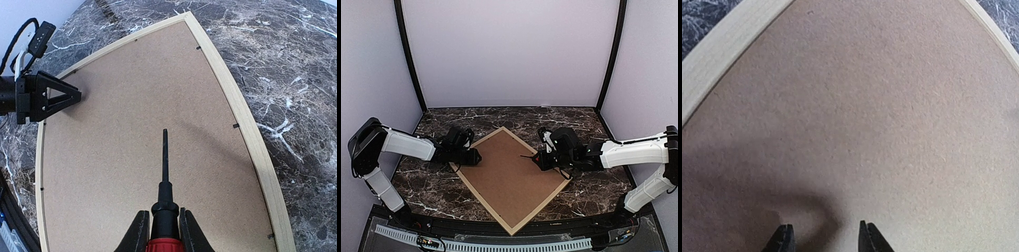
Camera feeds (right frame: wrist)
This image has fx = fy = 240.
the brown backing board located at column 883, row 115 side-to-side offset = 3.0 centimeters to the right.
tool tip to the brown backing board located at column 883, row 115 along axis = 5.0 centimeters.
